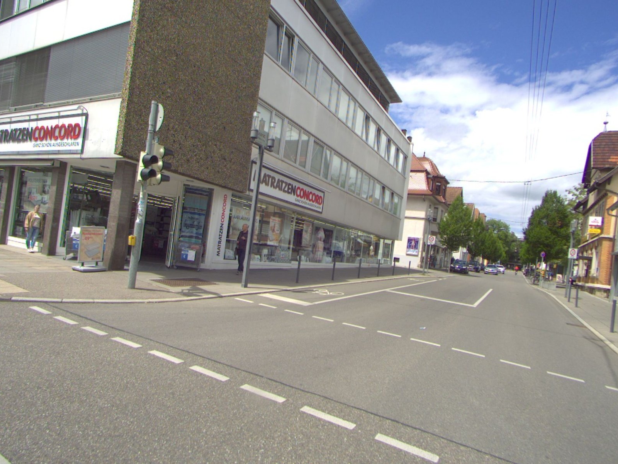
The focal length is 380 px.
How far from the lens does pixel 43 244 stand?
11992 millimetres

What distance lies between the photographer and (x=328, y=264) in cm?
2147

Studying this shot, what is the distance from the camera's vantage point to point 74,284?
7466 millimetres

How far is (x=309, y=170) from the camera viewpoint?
1798 cm

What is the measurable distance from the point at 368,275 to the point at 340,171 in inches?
226

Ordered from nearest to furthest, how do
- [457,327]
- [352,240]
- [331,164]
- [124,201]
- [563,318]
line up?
[457,327]
[124,201]
[563,318]
[331,164]
[352,240]

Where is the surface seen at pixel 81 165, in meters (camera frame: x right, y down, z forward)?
(-7.28, -2.03, 11.88)

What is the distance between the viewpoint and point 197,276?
36.8ft

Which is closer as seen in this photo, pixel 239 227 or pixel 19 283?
pixel 19 283

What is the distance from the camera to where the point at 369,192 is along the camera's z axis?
2541cm

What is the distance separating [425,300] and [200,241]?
8158 mm

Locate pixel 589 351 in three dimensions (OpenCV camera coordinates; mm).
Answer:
(6067, 2489, 8515)

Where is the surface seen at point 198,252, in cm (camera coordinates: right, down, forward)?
(-373, 67, 1267)

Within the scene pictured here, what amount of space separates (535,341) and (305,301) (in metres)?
5.31

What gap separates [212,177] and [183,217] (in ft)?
6.38

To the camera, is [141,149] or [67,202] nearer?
[141,149]

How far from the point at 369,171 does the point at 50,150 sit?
18.1 metres

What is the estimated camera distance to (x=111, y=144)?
9768 mm

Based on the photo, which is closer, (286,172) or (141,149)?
(141,149)

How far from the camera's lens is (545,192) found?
124 ft

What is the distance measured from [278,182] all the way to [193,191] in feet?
12.5

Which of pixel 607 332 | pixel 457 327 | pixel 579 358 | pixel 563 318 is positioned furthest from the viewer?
pixel 563 318

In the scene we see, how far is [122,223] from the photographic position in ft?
33.0
